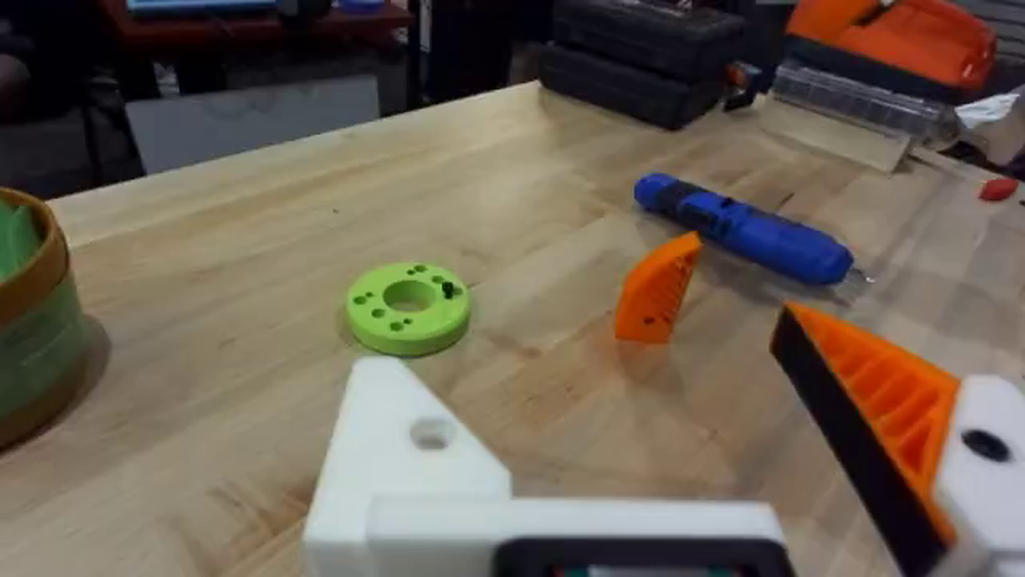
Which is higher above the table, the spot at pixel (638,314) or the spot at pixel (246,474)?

spot at pixel (638,314)

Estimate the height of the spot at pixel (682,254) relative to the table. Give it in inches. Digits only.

3

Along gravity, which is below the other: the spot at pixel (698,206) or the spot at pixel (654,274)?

spot at pixel (698,206)

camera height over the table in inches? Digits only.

11

